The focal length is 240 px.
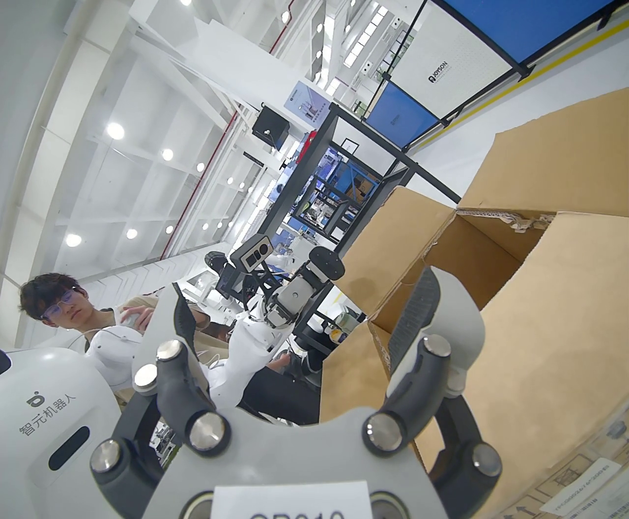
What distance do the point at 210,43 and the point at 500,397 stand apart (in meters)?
4.912

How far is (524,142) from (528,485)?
336mm

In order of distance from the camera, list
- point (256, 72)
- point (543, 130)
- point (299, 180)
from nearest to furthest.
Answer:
point (543, 130)
point (299, 180)
point (256, 72)

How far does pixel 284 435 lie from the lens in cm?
6.0

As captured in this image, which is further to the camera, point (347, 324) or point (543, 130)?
point (347, 324)

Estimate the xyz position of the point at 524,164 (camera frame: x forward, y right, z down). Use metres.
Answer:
(0.255, 0.247, -0.107)

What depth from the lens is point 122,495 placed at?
0.182ft

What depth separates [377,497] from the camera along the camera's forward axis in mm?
50

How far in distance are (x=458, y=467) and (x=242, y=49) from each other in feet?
15.095

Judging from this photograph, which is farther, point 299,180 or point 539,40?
point 539,40

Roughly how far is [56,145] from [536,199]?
5.649m

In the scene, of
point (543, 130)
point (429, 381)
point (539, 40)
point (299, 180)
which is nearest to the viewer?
point (429, 381)

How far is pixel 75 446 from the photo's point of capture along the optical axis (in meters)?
0.306

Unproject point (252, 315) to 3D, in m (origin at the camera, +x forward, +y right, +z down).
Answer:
(0.472, -0.112, 0.114)

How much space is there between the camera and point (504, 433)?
0.146 meters

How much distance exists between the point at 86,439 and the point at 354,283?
49.3cm

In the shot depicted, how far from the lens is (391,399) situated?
64 millimetres

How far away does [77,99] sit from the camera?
3365 mm

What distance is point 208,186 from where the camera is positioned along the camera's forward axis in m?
5.986

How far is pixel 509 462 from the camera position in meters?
0.133

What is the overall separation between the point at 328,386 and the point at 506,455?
0.275 meters

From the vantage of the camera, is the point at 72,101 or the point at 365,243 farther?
the point at 72,101

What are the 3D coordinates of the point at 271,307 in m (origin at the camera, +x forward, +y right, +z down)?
(0.395, -0.061, 0.083)
